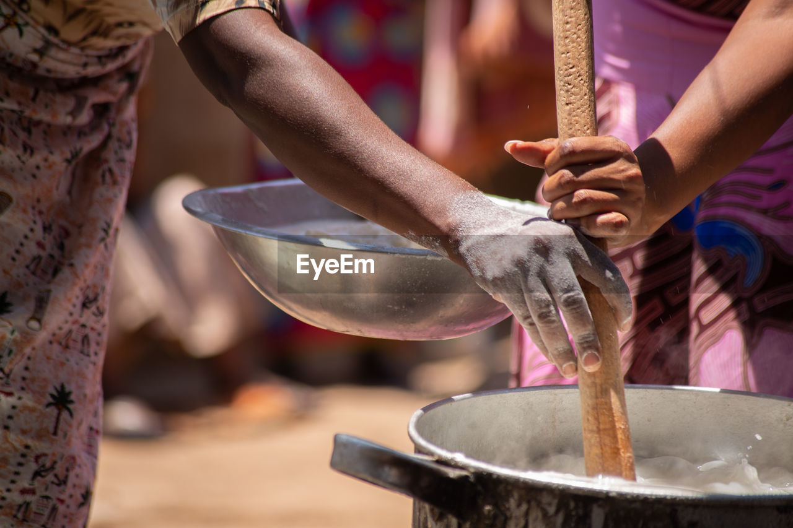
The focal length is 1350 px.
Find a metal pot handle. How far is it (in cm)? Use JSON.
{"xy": [407, 474], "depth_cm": 127.8}
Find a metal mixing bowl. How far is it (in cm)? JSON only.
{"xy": [342, 296], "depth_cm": 153.4}
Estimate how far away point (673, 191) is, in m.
1.461
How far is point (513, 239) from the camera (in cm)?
131.5
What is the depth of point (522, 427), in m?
1.537
